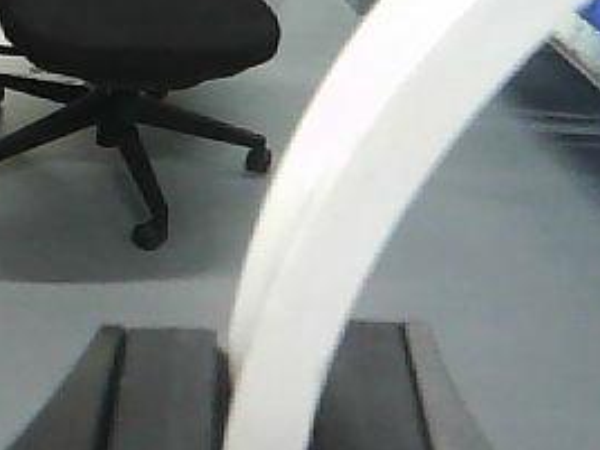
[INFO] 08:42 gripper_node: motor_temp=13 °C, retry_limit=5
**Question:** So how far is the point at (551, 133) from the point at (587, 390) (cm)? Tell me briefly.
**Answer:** Roughly 93 cm in a straight line.

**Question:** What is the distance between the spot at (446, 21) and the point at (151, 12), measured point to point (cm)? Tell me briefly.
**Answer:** Estimated: 186 cm.

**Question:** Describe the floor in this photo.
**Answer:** The floor is a plain, smooth grey surface.

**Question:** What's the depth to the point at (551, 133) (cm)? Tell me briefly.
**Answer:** Approximately 267 cm.

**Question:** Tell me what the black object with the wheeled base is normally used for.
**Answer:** It is an office chair, normally used for sitting on.

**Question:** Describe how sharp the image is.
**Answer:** The image is rather soft and low in detail, with some blur.

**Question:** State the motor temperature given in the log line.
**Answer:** 13 °C

